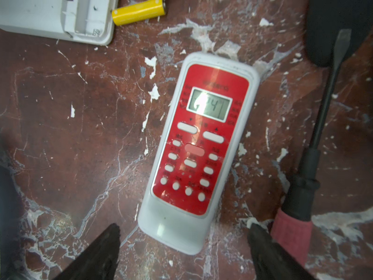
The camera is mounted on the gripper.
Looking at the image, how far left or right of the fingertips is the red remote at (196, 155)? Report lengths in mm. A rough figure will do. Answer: Right by 12 mm.
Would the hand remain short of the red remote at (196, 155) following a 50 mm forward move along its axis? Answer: No.
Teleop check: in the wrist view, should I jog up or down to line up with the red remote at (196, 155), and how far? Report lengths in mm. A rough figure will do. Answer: Up by 29 mm.
